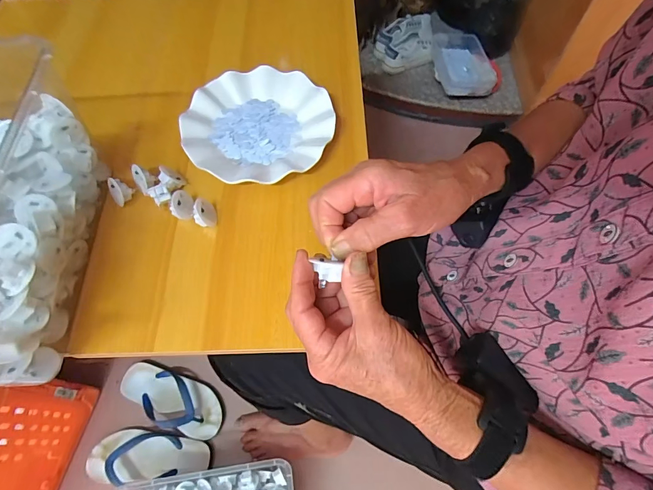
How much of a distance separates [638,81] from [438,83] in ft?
3.141

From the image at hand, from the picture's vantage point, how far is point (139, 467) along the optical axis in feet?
2.381

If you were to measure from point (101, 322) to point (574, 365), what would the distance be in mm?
405

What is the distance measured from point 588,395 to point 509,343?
0.079m

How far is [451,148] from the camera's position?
1.441m

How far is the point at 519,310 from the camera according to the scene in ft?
0.916

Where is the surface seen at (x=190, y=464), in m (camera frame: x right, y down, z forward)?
(-0.270, 0.435, 0.727)

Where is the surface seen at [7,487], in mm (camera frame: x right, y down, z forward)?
(-533, 406, 620)

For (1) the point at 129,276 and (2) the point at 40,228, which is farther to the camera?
(1) the point at 129,276

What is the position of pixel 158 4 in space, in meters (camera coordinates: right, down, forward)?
(-0.295, -0.424, 0.652)

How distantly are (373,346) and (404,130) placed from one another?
1.257m

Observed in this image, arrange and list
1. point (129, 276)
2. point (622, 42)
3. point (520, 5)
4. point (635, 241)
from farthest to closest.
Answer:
point (520, 5) > point (129, 276) > point (622, 42) > point (635, 241)

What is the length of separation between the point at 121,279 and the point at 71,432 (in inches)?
21.96

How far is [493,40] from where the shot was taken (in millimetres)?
1160

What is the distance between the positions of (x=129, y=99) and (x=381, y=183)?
0.428 metres

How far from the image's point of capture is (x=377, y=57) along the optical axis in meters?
1.216

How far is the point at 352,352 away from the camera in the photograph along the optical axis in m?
0.256

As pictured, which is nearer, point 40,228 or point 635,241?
point 635,241

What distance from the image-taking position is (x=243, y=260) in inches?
15.78

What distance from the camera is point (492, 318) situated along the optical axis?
0.310 m

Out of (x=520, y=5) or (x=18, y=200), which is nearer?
(x=18, y=200)

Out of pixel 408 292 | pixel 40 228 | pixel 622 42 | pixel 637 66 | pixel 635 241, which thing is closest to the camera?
pixel 635 241

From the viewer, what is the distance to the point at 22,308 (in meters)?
0.305
